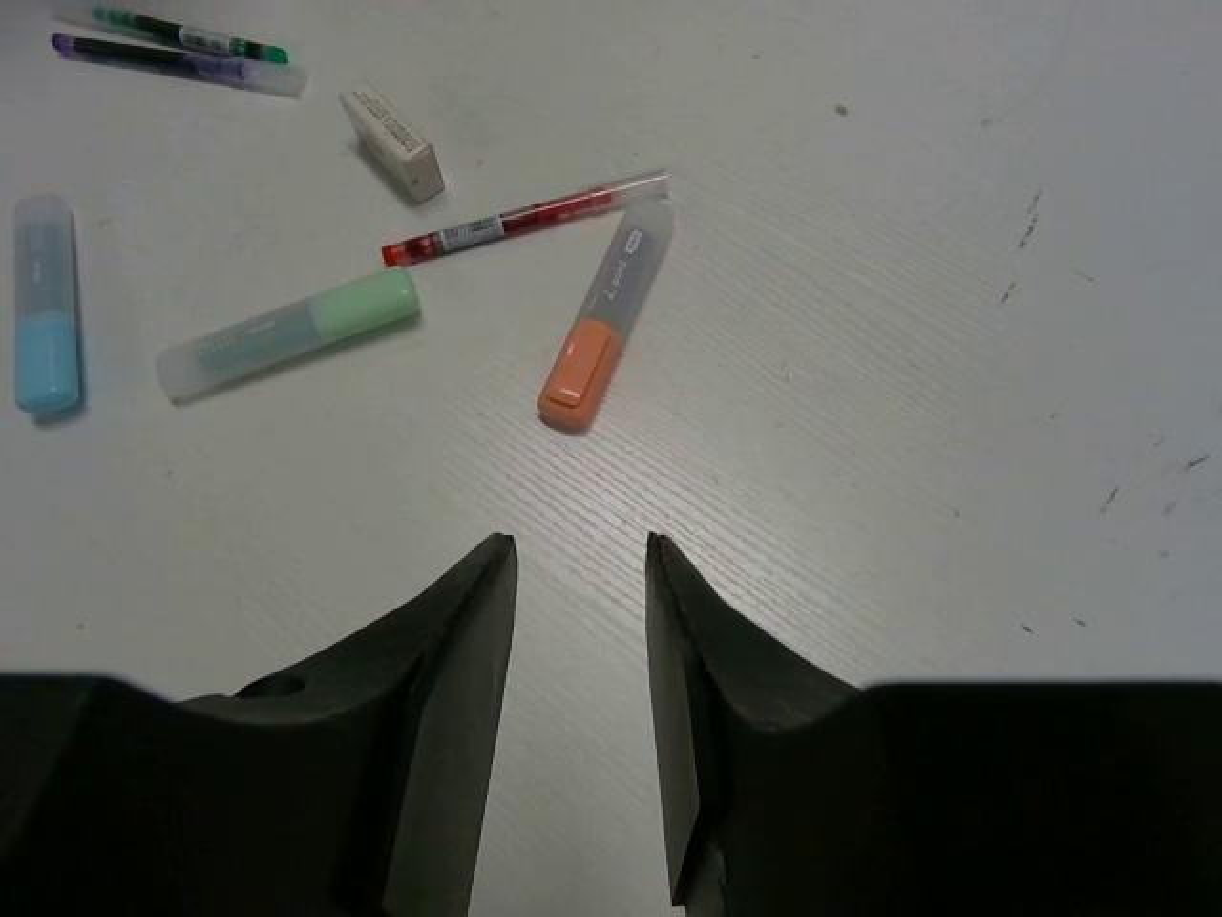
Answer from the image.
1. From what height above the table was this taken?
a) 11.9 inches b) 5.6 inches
a) 11.9 inches
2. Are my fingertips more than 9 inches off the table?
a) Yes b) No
b) No
